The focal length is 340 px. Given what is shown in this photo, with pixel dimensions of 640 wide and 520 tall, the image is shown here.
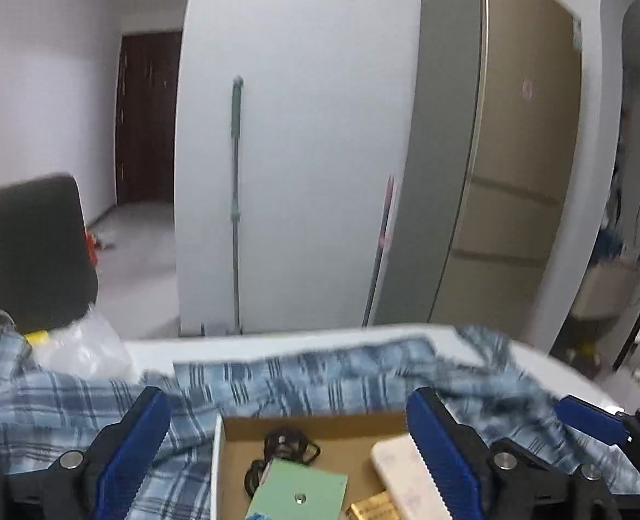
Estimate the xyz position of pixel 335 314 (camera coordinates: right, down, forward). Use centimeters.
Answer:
(7.6, 26.0, 160.5)

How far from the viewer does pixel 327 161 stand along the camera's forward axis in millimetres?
1327

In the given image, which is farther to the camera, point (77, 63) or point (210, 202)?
point (77, 63)

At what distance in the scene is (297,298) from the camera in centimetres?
153.0

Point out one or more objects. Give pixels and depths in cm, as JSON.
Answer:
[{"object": "cardboard box", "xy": [219, 481], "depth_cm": 21.8}]

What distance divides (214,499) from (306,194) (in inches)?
49.21

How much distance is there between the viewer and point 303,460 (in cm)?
27.5

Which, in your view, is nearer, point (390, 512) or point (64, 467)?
point (64, 467)

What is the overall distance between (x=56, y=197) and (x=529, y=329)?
1.99 metres

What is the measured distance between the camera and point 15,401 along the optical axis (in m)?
0.17

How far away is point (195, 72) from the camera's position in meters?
1.08

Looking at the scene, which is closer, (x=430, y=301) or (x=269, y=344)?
(x=269, y=344)

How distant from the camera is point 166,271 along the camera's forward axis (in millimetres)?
2220

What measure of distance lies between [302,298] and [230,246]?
16.04 inches

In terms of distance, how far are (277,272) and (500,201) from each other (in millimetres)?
946

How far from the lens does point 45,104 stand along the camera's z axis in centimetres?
168.2

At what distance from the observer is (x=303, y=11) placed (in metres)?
1.07

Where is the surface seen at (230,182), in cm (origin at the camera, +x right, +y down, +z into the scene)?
(-34.6, -31.1, 127.2)
